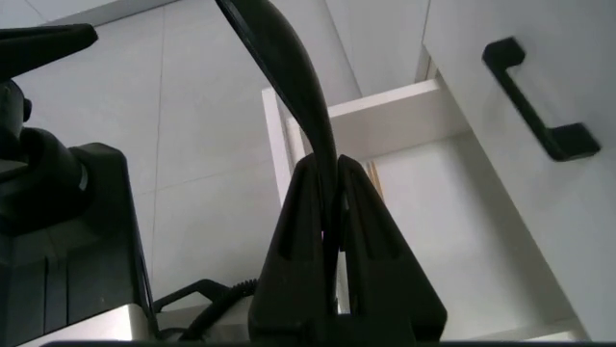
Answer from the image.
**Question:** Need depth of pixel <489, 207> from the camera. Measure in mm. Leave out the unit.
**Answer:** 464

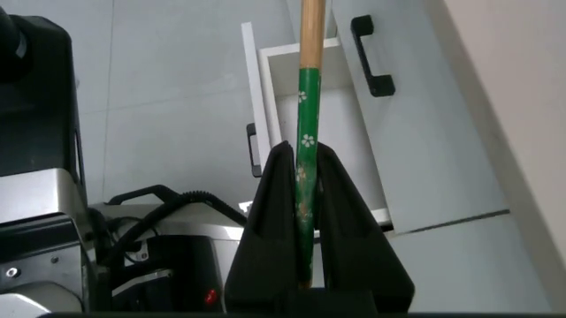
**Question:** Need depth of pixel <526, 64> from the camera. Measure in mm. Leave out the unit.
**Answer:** 166

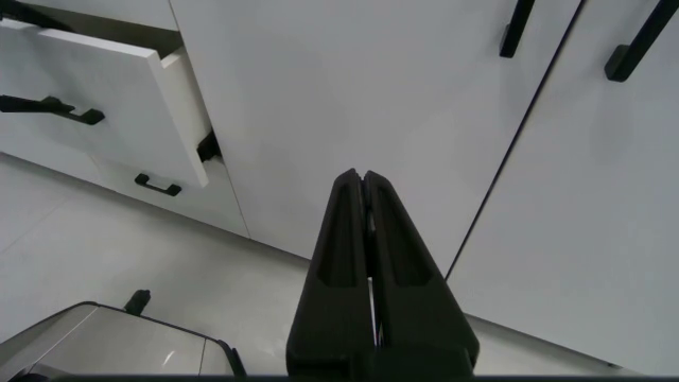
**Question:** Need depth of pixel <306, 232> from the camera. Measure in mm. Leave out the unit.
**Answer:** 640

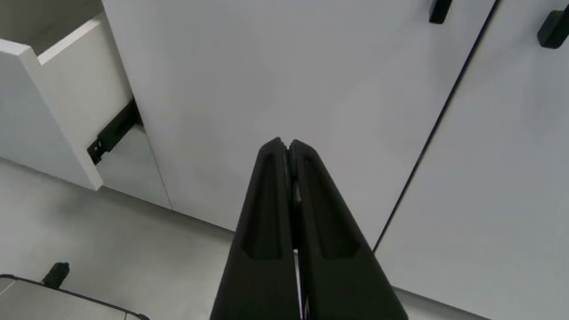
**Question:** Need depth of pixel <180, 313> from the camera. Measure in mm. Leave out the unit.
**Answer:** 671

